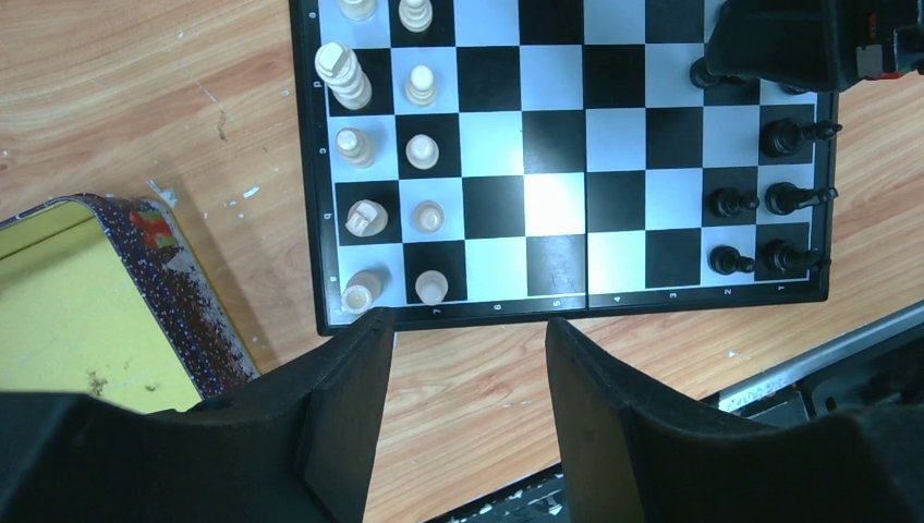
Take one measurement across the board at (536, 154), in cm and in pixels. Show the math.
Physical size ≈ 23.7 cm
Endpoints: (303, 167), (758, 142)
Apparent size = √((758 − 303)² + (167 − 142)²) = 456 px
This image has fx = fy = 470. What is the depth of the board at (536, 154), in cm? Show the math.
Depth = focal length × physical size ÷ apparent size = 470 × 23.7 ÷ 456 = 24.4 cm
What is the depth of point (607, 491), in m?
0.08
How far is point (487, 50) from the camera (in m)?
0.23
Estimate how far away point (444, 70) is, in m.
0.23
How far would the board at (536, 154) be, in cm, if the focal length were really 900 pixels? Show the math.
Depth = focal length × physical size ÷ apparent size = 900 × 23.7 ÷ 456 = 46.8 cm
